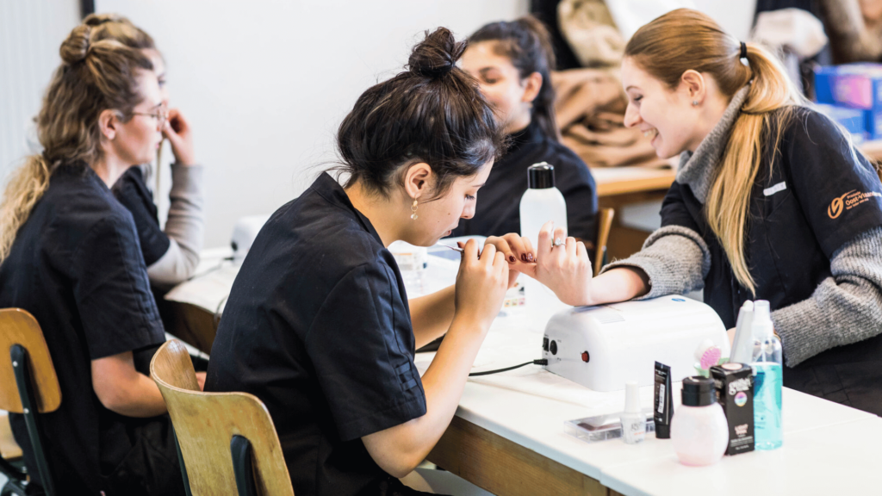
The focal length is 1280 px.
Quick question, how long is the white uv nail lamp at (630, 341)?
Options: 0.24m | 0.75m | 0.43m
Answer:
0.24m
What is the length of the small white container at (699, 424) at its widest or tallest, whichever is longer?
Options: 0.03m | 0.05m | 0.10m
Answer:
0.10m
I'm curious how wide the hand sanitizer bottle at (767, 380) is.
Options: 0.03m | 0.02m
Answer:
0.03m
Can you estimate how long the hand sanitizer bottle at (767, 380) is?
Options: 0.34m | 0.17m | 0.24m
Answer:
0.17m
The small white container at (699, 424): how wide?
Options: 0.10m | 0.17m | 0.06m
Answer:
0.06m
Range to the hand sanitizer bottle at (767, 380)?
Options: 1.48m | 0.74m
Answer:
1.48m
